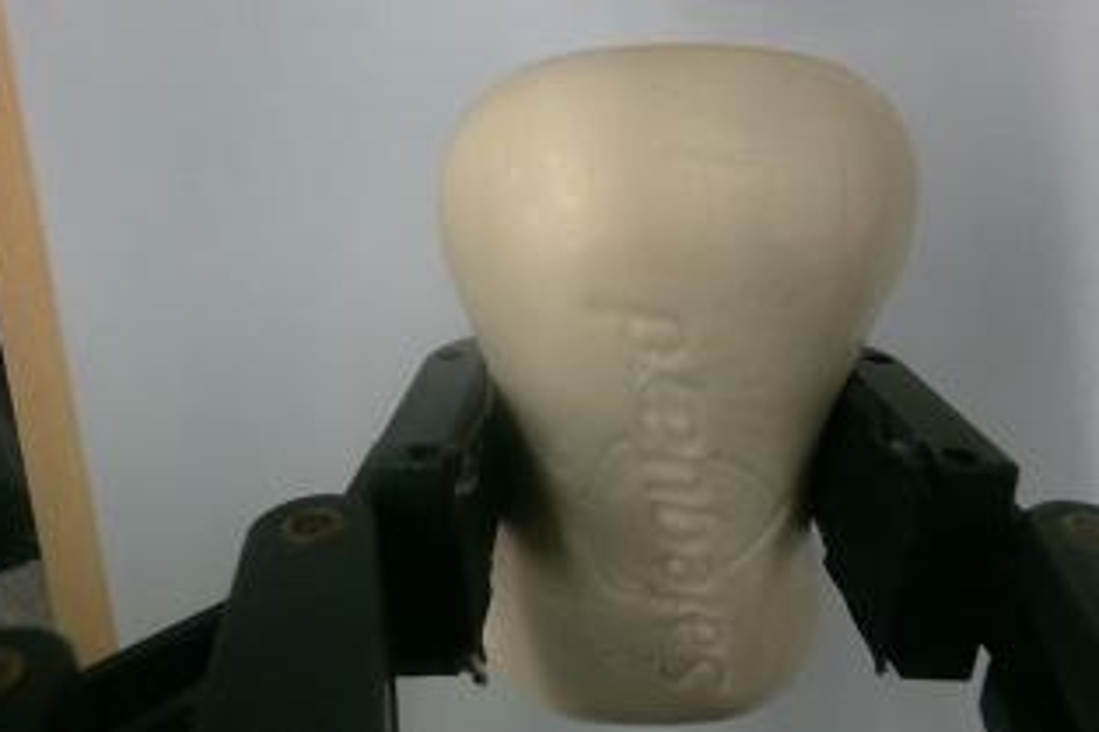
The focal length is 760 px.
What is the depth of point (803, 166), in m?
0.068
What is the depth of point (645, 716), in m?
0.085
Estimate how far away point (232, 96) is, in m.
0.199
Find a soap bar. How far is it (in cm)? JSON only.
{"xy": [680, 180], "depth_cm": 6.8}
